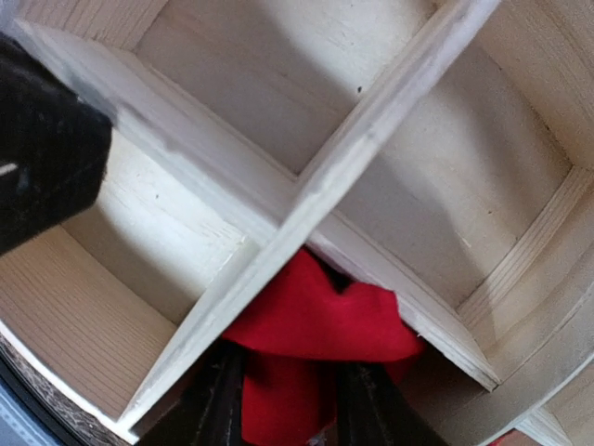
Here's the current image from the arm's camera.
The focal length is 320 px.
[request] Depth reading at the surface at (303, 125)? Roughly is fine.
[reply] ~9 cm.
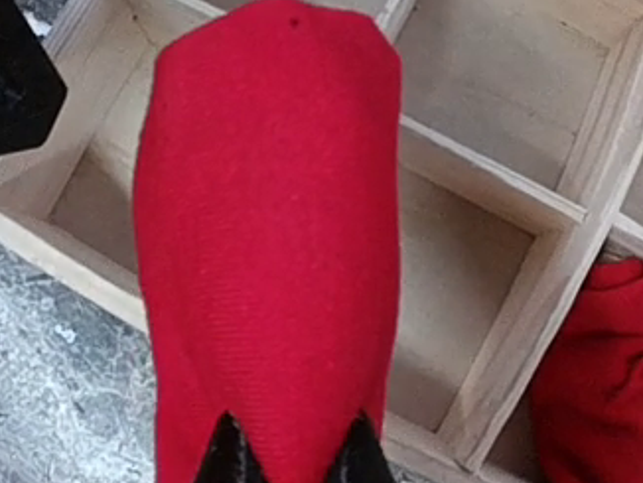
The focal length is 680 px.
[request] Depth reading at the surface at (247, 263)? Roughly is fine.
[reply] ~8 cm.
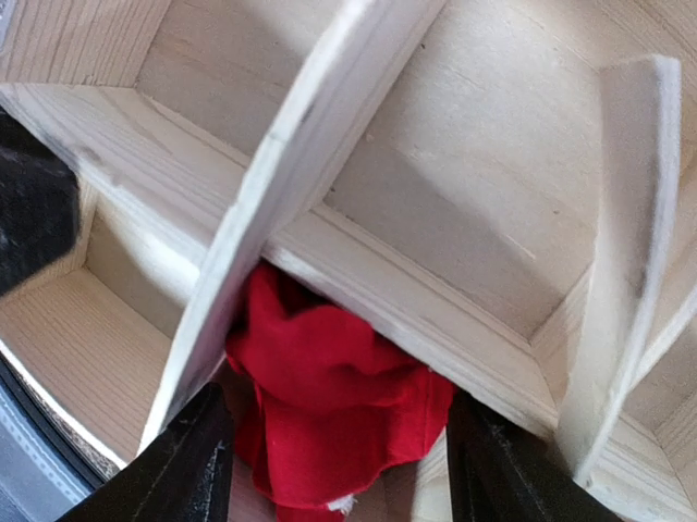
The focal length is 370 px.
[request] Depth reading at the surface at (248, 100)? Roughly is fine.
[reply] ~10 cm.
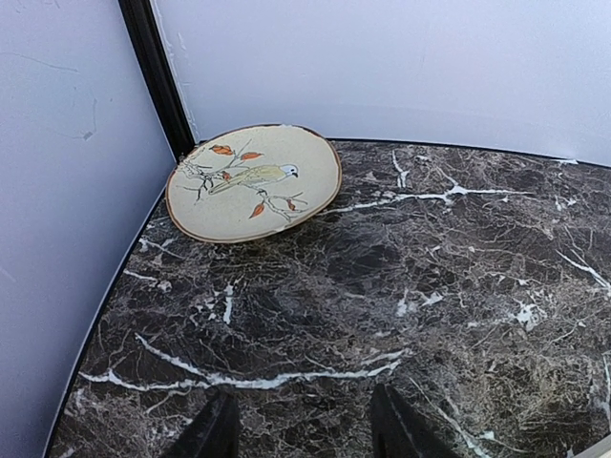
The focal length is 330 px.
[request] Depth reading at the surface at (155, 86)? Roughly is fine.
[reply] ~41 cm.
